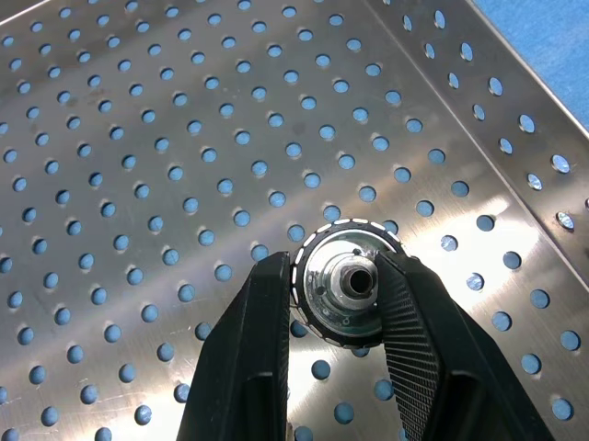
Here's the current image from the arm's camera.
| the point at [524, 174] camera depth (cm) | 14.7 |
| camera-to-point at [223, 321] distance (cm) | 7.2 |
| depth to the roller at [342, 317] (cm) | 9.3 |
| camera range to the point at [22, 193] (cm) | 17.0 |
